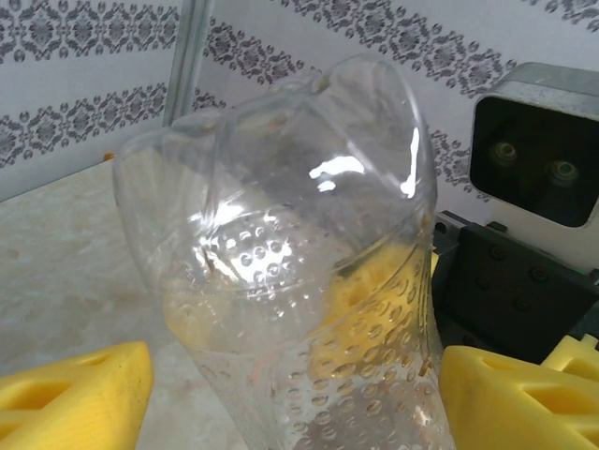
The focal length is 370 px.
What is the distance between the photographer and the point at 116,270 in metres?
0.460

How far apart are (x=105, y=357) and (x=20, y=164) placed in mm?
542

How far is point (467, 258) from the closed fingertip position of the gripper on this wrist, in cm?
9.8

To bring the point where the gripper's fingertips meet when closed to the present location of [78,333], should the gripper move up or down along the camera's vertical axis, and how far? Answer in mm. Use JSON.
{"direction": "down", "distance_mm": 76}

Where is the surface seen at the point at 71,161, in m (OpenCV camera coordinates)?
(-0.351, -0.105, 0.578)

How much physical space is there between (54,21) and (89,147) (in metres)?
0.201

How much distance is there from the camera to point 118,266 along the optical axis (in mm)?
465

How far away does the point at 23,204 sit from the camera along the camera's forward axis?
485 mm

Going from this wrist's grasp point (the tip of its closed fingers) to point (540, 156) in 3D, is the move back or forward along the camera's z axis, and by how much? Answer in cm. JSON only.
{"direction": "forward", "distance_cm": 2.1}

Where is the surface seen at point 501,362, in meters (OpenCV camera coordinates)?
(0.046, 0.030, 0.080)

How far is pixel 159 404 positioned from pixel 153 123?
544 mm

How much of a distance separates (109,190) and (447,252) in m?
0.546

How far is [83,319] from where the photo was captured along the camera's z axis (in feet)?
1.303

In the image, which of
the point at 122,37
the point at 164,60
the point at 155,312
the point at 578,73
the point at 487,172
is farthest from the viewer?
the point at 164,60

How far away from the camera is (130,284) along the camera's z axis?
1.483 feet

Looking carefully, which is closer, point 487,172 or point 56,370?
point 56,370

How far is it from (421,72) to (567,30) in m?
0.188

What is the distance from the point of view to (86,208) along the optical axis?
52.0 cm

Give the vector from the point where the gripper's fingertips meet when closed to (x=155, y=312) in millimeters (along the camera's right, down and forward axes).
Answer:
(-164, 66, 342)

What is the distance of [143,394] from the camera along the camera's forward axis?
90mm

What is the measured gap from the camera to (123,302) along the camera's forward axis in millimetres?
430

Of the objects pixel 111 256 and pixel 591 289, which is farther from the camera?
pixel 111 256

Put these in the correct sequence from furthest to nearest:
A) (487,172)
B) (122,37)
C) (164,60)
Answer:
(164,60) → (122,37) → (487,172)

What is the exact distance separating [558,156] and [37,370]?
14.7cm

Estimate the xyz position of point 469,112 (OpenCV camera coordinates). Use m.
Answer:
(0.277, -0.181, 0.576)

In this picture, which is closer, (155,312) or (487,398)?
(487,398)

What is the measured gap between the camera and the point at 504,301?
149 mm
